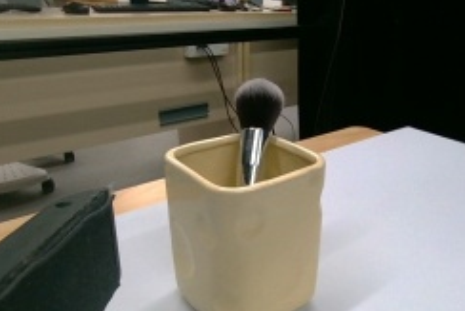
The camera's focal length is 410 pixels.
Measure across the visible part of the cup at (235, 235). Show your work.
Actual span ≈ 9.4 cm
Edge pixels: (172, 235), (319, 235)
Apparent span = 319 - 172 = 147 px
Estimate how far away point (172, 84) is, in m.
1.52
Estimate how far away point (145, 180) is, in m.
1.94
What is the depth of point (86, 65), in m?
1.31
